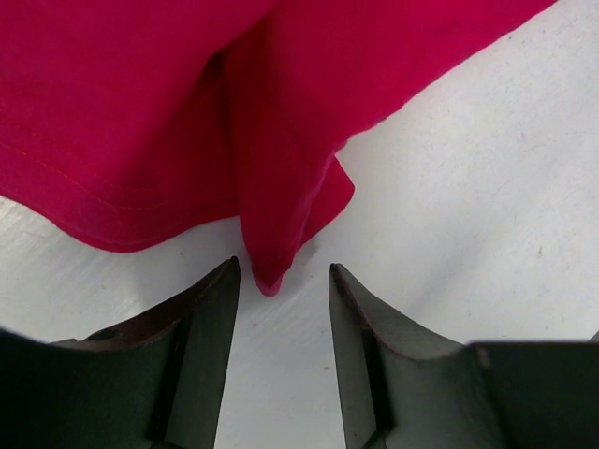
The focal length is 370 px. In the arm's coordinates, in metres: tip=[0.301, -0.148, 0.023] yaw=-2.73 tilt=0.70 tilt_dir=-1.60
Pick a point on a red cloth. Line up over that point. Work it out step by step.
Red cloth: pixel (159, 117)
Going straight down, the gripper lands at: (281, 267)
Gap right in the picture ≈ -0.043 m
Gap up in the picture ≈ 0.059 m
Picture right, in the arm's axes = (cos(yaw), sin(yaw)) = (cos(-2.73), sin(-2.73)) = (-0.916, -0.400)
Picture up, in the arm's axes = (-sin(yaw), cos(yaw)) = (0.400, -0.916)
Move = gap right × picture right + gap up × picture up = -0.043 × (-0.916, -0.400) + 0.059 × (0.400, -0.916) = (0.063, -0.037) m
Goal = tip + move = (0.301, -0.148) + (0.063, -0.037) = (0.364, -0.185) m
Length of the move = √(0.063² + (-0.037)²) = 0.073 m
Lined up before the move (within 0.02 m)? 0.073 ≥ 0.02, so no
